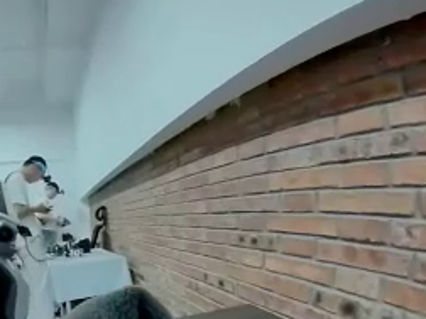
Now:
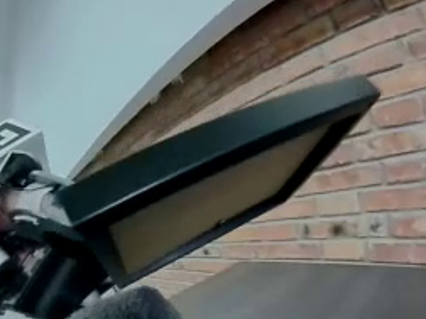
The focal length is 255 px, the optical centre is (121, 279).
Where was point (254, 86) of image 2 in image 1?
[307, 131]
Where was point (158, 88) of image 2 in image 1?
[214, 106]
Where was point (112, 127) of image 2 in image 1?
[164, 134]
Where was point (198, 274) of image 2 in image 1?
[211, 302]
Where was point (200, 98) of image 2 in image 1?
[252, 128]
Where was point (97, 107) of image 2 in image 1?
[154, 110]
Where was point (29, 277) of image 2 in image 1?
moved
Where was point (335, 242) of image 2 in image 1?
out of view
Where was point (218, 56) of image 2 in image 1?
[280, 88]
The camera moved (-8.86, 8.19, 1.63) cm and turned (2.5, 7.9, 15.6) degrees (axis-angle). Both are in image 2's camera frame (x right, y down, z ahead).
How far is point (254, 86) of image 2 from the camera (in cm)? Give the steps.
Match in image 1: (307, 131)
Lens distortion: too large to triangulate
Estimated depth ≈ 57.3 cm
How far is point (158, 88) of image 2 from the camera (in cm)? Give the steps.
Match in image 1: (214, 106)
Lens distortion: too large to triangulate
Estimated depth ≈ 80.3 cm
